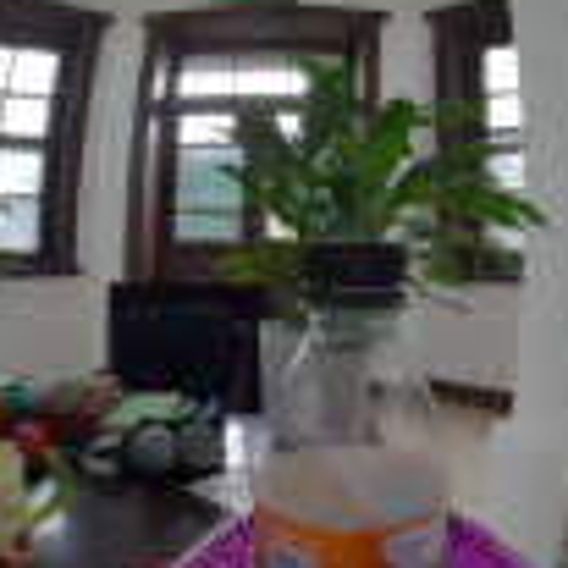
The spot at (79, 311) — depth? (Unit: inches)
Approximately 143.4 inches.

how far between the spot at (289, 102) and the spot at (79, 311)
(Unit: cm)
Approximately 239.3 centimeters.

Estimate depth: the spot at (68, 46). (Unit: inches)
Approximately 136.2 inches.

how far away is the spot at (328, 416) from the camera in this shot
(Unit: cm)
Approximately 10.0 centimeters.

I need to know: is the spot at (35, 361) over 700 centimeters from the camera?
No.

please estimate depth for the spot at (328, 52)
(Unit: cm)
Approximately 381.7 centimeters.

